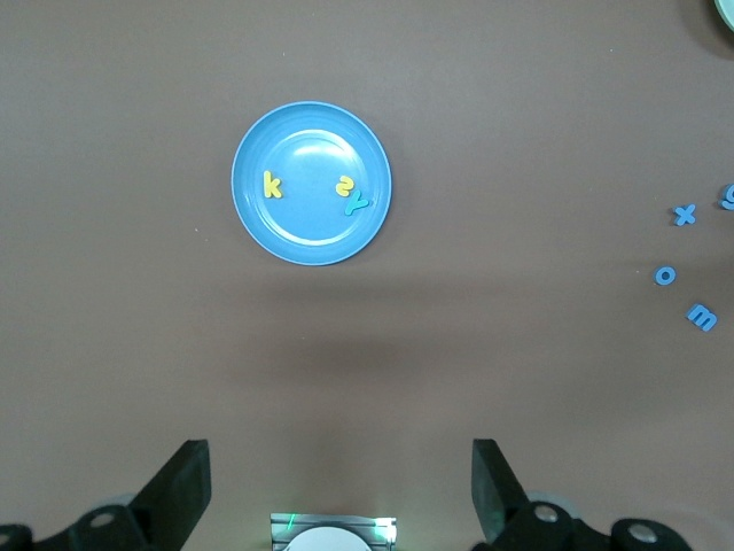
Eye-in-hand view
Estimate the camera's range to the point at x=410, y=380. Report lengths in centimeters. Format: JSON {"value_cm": 62.6}
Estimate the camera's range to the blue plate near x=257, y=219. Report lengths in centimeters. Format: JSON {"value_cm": 56.8}
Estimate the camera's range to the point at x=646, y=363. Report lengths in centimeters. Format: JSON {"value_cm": 61.3}
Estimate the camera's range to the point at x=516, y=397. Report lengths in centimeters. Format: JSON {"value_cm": 62.9}
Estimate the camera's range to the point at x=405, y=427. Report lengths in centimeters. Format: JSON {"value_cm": 64.4}
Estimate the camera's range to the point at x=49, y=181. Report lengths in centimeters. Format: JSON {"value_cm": 57.6}
